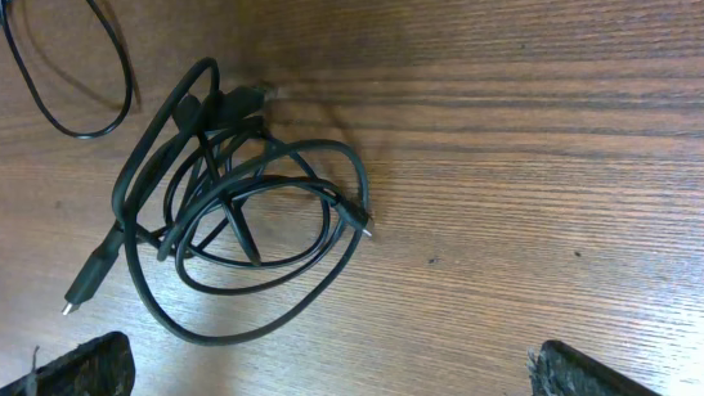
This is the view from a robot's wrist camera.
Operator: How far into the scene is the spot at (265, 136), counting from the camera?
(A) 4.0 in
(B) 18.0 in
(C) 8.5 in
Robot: C
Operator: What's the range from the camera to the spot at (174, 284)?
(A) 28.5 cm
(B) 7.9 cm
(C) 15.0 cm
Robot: A
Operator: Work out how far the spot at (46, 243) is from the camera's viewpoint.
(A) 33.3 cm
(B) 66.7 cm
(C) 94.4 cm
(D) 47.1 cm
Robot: A
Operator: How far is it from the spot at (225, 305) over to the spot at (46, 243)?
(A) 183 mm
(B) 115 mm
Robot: A
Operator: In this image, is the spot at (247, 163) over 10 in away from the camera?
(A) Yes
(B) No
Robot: B
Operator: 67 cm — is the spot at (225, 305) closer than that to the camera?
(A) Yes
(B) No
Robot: A
